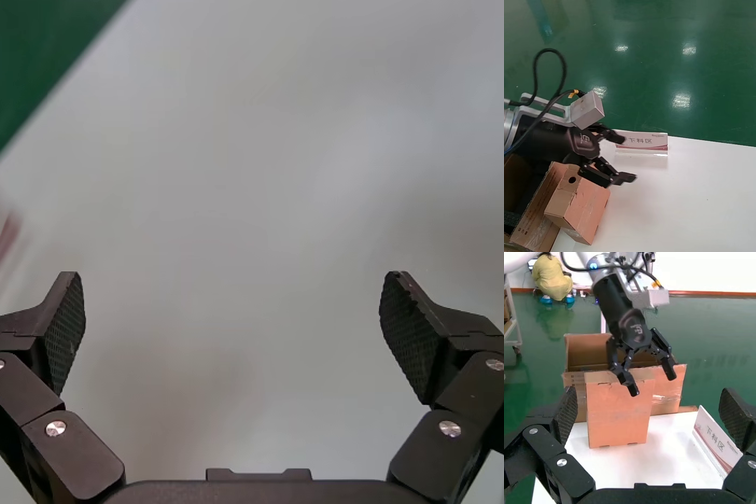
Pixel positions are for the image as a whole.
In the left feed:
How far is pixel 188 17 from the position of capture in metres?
0.50

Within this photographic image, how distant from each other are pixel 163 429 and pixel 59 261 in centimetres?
17.1

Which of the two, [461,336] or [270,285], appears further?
[270,285]

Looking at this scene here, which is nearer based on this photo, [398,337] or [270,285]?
[398,337]

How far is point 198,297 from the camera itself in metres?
0.41

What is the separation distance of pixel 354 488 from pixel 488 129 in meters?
0.53

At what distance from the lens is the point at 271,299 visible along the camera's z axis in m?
0.43

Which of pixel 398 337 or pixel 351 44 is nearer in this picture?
pixel 398 337

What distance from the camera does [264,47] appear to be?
0.51 m

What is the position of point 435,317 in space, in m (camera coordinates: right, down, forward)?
(0.050, 0.018, 0.135)

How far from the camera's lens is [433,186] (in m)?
0.49

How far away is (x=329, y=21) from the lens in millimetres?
533

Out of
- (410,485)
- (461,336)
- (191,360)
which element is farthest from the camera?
(191,360)

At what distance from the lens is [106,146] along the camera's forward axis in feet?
1.45

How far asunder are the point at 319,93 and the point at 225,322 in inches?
10.24

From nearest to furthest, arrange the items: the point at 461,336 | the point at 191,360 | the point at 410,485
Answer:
the point at 410,485 → the point at 461,336 → the point at 191,360

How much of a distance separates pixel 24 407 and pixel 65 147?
395mm

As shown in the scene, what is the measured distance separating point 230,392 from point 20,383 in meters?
0.32

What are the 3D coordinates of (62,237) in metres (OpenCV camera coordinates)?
(-0.171, -0.013, 0.407)

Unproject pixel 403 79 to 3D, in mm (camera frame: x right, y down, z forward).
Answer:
(159, -185, 526)

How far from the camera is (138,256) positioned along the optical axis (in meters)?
0.41

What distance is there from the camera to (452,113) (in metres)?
0.52

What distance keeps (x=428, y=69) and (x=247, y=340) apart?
359 millimetres
